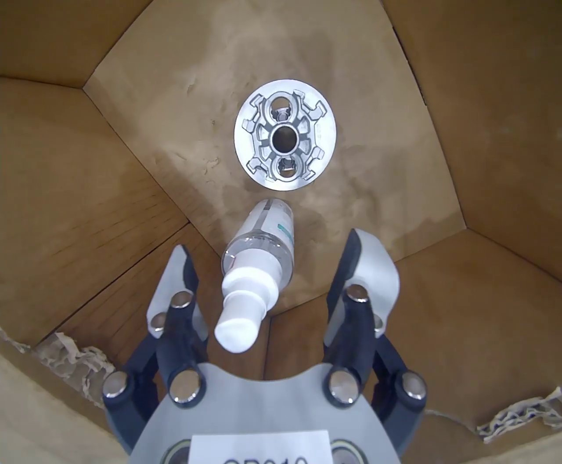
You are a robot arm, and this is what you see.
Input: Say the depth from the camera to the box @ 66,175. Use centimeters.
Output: approx. 13 cm
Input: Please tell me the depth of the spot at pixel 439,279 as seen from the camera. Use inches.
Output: approx. 6 in
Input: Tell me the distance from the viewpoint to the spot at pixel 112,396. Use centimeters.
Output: approx. 6 cm
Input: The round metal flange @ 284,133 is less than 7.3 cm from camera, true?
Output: nope
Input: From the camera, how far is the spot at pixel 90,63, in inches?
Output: approx. 6 in
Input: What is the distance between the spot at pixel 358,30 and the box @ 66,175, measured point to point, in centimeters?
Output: approx. 22 cm
